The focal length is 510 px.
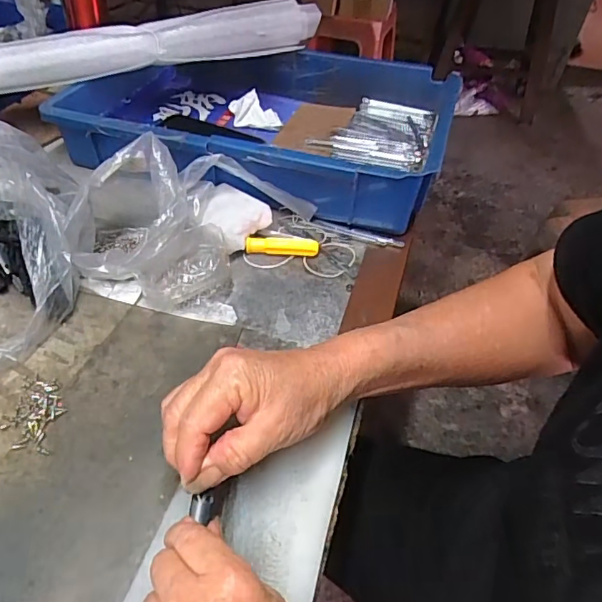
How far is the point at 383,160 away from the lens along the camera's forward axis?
0.575 meters

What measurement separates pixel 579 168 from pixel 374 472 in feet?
5.185

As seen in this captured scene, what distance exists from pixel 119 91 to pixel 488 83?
1629mm

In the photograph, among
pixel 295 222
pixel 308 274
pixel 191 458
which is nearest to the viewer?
pixel 191 458

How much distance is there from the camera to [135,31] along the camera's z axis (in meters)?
0.560

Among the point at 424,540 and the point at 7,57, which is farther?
the point at 7,57

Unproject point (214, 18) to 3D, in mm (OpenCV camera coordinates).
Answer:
(-105, -339, 579)

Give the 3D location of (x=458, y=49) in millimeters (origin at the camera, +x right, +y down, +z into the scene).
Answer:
(540, -880, 1778)

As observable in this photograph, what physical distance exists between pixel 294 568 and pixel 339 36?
149.4cm

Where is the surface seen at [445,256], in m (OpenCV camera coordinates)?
(0.381, -0.127, 1.415)

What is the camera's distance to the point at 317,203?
519 millimetres

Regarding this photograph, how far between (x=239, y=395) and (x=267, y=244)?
225 mm

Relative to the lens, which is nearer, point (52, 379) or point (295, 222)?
point (52, 379)

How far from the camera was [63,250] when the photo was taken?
0.392 metres

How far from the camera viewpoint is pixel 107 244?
478mm

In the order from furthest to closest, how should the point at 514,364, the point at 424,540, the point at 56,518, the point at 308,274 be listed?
the point at 308,274 > the point at 424,540 > the point at 514,364 > the point at 56,518

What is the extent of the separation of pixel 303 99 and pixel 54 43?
320 millimetres

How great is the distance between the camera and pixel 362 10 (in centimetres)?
140.5

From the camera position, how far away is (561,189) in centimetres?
162.0

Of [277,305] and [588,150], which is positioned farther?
[588,150]

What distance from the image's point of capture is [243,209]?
0.480 meters

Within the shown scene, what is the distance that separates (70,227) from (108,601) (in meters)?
0.280

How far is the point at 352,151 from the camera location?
1.914 feet
